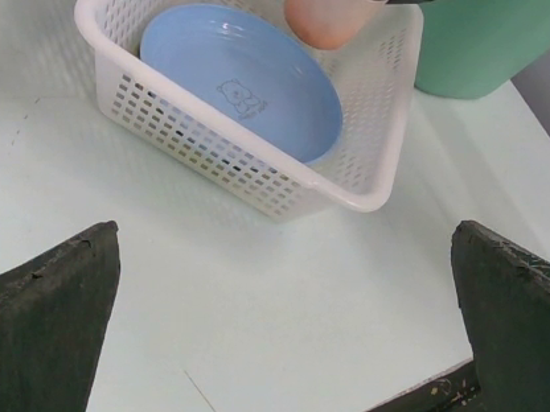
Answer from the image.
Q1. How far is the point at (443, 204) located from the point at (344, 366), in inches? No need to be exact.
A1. 10

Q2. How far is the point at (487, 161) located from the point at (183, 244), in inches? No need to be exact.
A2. 18

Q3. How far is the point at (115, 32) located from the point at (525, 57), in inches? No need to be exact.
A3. 20

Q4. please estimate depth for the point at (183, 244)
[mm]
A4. 448

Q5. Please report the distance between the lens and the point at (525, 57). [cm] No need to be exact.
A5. 70

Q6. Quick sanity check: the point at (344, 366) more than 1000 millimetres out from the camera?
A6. no

